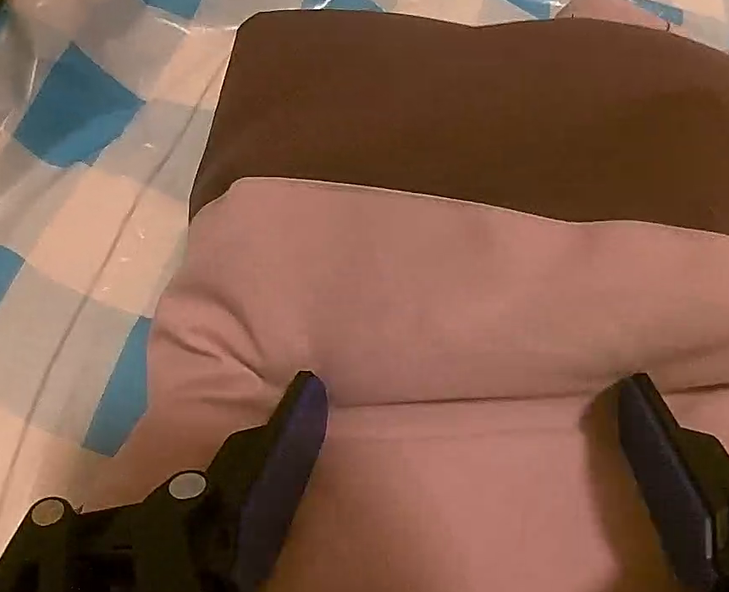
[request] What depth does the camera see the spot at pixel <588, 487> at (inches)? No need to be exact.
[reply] 4 in
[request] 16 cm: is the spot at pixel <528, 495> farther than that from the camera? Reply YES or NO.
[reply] NO
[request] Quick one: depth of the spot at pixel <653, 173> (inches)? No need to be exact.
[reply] 4 in
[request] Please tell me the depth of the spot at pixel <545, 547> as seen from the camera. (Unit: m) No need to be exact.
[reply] 0.09 m
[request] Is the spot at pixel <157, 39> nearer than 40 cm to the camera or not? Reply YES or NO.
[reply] YES
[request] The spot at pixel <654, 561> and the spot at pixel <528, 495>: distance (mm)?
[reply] 30 mm
